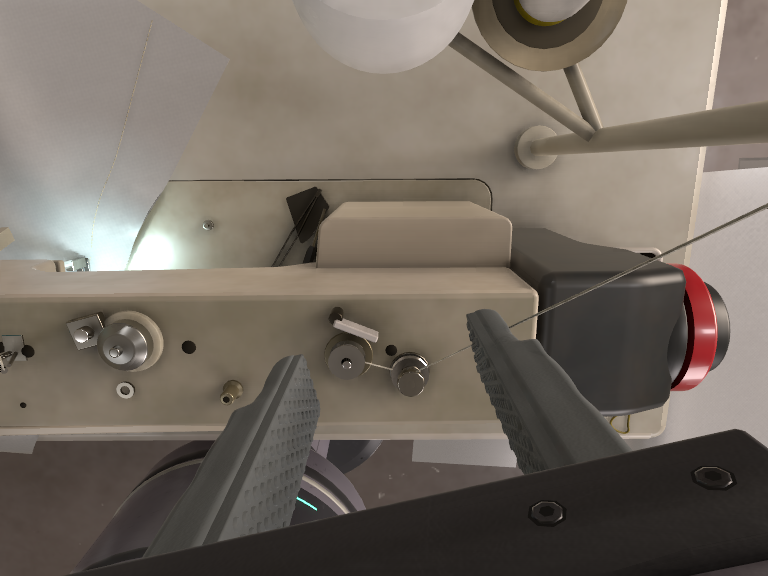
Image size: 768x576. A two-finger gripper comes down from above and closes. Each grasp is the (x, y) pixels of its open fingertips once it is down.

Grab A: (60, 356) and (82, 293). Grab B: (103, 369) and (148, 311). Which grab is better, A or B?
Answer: B

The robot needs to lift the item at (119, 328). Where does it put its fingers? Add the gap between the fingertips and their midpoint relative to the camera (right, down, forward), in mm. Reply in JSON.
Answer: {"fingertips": [[101, 389], [136, 285]], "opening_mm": 69, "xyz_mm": [-152, 29, 284]}

